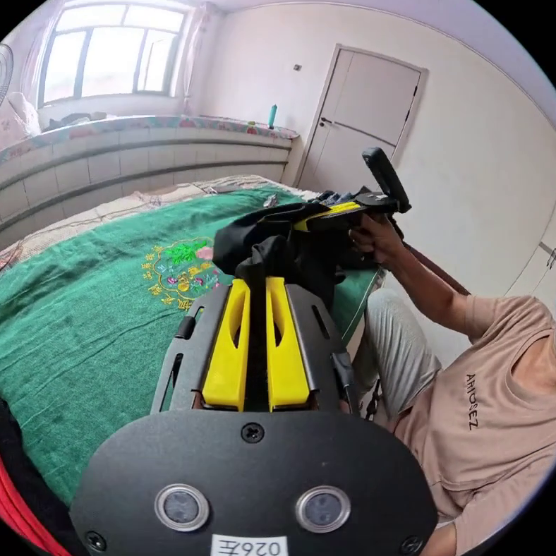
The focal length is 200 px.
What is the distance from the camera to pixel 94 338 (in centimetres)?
28.6

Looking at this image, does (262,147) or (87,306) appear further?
(262,147)

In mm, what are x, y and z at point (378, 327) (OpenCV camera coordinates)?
(313, 149, 564)

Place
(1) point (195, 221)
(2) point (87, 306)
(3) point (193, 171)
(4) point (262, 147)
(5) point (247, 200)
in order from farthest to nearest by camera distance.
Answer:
(4) point (262, 147) > (3) point (193, 171) > (5) point (247, 200) > (1) point (195, 221) > (2) point (87, 306)

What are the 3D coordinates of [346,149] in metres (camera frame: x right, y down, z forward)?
(0.921, -1.668, 2.229)

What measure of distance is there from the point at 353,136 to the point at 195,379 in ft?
9.577

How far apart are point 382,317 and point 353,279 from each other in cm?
18.6

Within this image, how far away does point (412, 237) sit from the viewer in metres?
2.338

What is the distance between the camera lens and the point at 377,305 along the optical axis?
58.7 centimetres

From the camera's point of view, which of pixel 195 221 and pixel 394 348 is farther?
pixel 195 221

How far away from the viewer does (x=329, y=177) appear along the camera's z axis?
8.321 ft

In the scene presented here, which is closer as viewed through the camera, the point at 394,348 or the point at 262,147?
the point at 394,348

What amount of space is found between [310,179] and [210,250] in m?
2.579

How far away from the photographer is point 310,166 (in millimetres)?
2593

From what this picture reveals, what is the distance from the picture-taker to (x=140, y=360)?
297 mm

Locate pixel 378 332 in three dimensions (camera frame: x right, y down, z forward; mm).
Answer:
(313, 166, 560)

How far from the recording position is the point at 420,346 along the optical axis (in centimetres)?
48.6

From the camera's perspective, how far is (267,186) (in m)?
1.166

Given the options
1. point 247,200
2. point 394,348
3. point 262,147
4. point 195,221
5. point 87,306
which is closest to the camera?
point 87,306

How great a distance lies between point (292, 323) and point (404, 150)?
2.813 m

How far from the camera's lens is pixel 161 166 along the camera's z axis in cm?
129.5

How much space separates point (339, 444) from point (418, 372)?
0.596 metres

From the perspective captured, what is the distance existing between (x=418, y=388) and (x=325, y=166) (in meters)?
2.777
